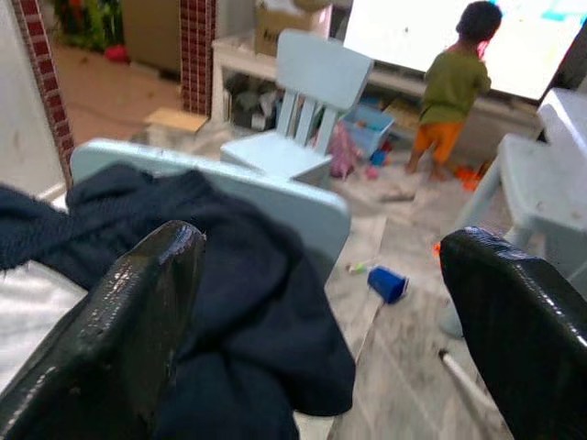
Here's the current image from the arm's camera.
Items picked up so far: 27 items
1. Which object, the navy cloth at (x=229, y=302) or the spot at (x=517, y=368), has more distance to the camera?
The navy cloth at (x=229, y=302)
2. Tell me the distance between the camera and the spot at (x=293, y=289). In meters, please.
0.301 meters
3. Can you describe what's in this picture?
Between two dark gripper fingers, a dark navy cloth hangs over a pale blue chair, while a small child stands before a bright screen in a cluttered room.
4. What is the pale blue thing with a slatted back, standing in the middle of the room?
It is a chair.
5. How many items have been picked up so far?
27 items
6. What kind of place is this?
It is a messy indoor room with a pale, marbled-looking floor.
